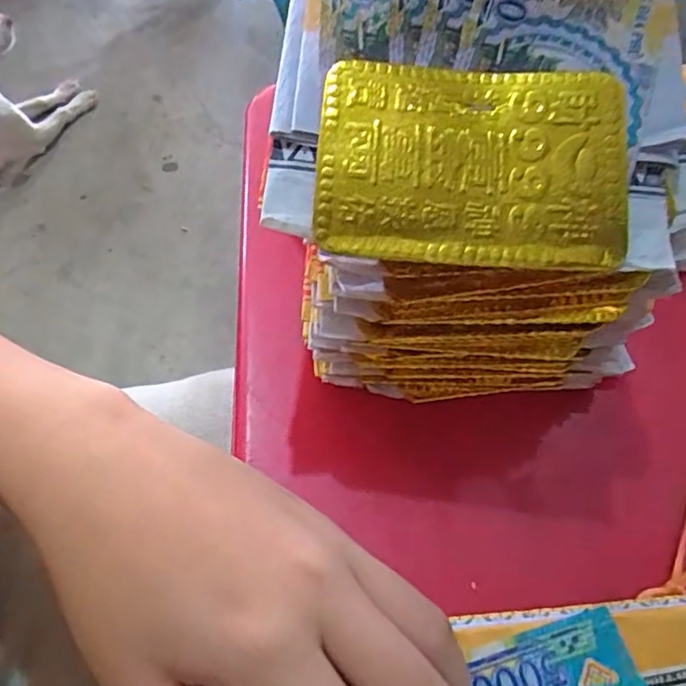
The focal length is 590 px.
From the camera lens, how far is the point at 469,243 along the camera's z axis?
0.18 meters

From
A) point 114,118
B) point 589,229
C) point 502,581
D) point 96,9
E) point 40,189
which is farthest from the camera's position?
point 96,9

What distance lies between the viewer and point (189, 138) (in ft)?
3.77

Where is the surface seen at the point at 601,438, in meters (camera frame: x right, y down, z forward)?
(0.109, 0.040, 0.250)

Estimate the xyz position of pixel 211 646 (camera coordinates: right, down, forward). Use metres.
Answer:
(-0.032, 0.075, 0.147)

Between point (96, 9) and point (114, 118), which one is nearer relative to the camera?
point (114, 118)

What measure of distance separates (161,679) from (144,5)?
5.280 feet

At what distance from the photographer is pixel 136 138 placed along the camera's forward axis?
3.745 ft

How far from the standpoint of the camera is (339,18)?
187 millimetres

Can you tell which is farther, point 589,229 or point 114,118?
point 114,118

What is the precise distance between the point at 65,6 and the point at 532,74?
1.44 meters

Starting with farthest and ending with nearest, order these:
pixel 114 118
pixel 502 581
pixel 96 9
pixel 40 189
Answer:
1. pixel 96 9
2. pixel 114 118
3. pixel 40 189
4. pixel 502 581

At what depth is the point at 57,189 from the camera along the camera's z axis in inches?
39.25

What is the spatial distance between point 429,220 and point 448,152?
0.02 metres

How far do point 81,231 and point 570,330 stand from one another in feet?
2.99

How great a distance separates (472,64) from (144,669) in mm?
202

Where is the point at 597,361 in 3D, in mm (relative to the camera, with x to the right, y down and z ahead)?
(101, 7, 235)

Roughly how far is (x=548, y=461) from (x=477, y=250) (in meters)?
0.11

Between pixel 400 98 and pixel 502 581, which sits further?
pixel 502 581

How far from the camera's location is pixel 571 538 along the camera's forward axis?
22.8cm

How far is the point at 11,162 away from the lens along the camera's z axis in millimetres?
1014

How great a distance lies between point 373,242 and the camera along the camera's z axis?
17.6cm

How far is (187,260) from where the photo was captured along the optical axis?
90.0cm
